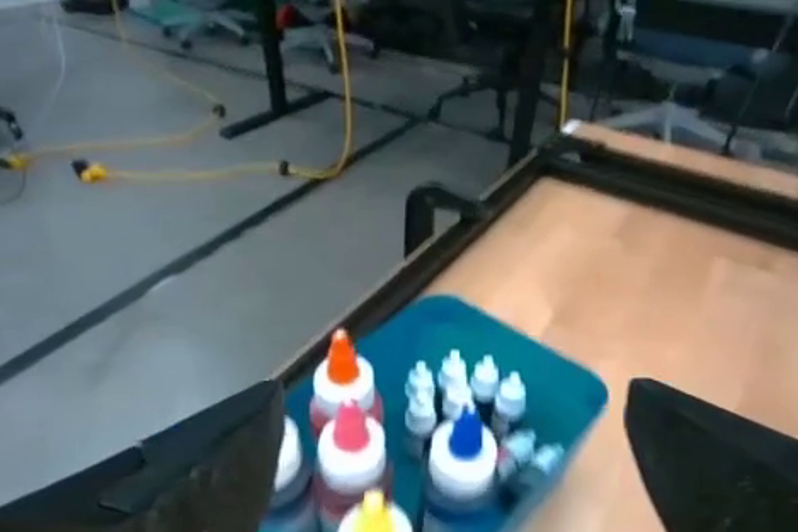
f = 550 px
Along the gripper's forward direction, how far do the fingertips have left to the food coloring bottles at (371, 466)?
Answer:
about 9.0 centimeters
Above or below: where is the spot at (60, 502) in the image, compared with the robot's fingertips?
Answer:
below
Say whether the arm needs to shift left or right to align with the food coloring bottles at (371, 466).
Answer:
left
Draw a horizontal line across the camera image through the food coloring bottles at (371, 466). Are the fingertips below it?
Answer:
no
